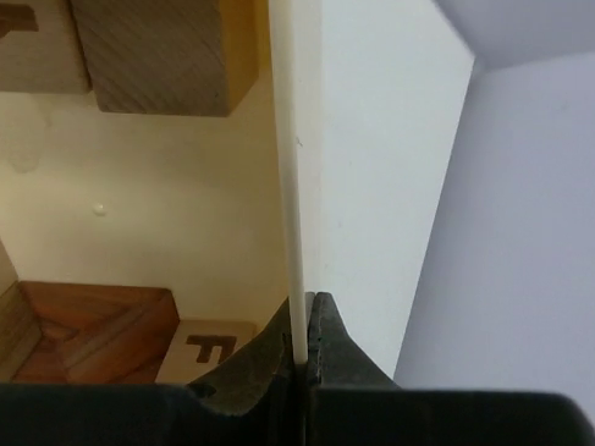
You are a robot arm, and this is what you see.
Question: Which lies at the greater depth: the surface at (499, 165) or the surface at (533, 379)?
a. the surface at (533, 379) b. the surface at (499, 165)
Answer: b. the surface at (499, 165)

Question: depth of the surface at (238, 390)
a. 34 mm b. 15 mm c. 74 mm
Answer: c. 74 mm

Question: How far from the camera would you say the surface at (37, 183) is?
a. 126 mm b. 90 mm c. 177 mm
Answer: c. 177 mm

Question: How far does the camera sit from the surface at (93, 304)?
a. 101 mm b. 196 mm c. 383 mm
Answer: b. 196 mm

